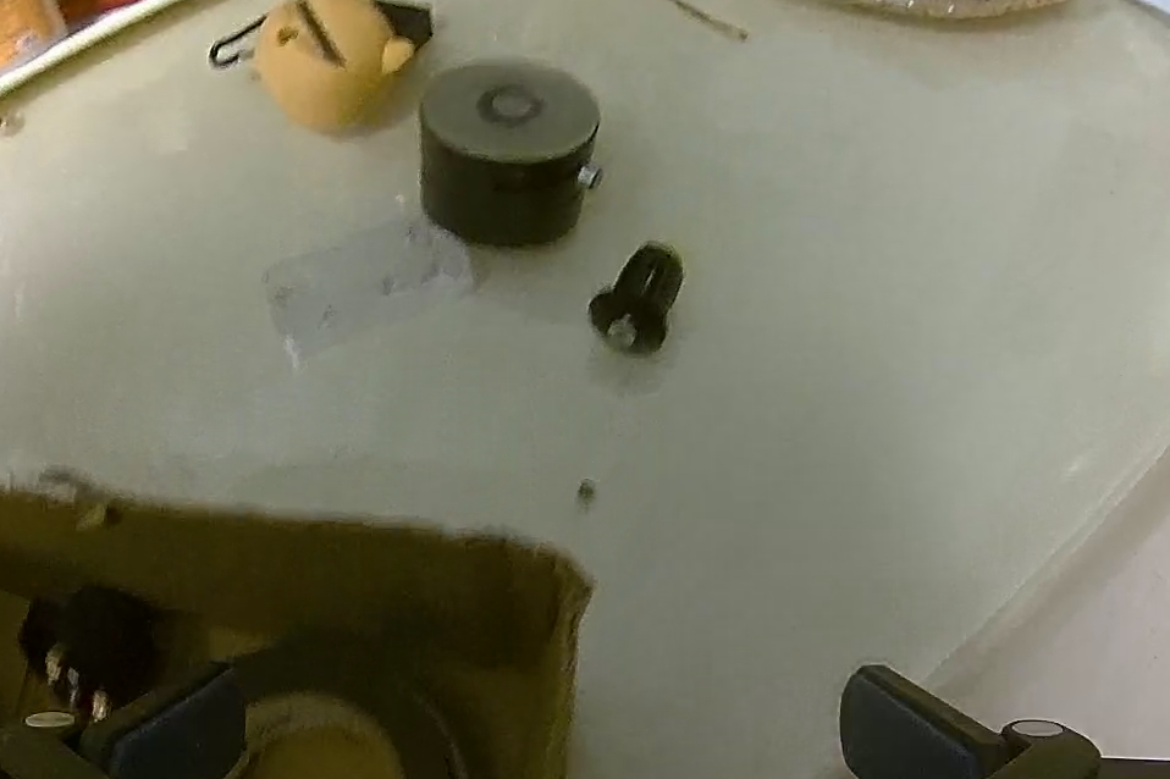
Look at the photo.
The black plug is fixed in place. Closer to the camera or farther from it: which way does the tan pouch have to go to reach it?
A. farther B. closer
B
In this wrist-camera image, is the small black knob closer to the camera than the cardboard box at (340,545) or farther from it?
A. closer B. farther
B
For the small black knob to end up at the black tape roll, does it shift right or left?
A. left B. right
A
